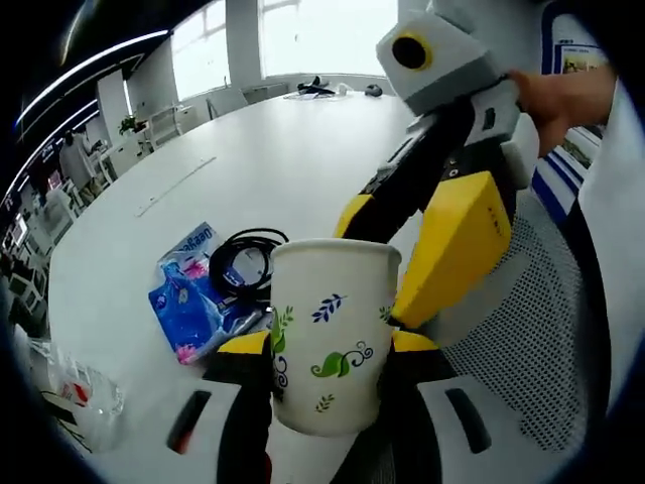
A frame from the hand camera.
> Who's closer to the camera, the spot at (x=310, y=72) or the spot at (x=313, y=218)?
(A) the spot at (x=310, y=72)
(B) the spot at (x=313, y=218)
B
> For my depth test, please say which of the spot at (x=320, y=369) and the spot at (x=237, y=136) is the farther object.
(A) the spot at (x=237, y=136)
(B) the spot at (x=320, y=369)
A
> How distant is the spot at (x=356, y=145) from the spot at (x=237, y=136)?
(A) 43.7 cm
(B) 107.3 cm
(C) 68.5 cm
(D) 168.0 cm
A
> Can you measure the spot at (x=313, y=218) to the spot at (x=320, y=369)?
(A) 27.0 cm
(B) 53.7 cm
A
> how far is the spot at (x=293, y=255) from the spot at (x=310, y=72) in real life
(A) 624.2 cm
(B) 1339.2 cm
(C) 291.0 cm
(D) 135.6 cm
C
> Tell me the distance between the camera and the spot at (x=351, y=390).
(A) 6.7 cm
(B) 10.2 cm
A
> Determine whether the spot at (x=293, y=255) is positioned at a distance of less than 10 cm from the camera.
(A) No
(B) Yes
B
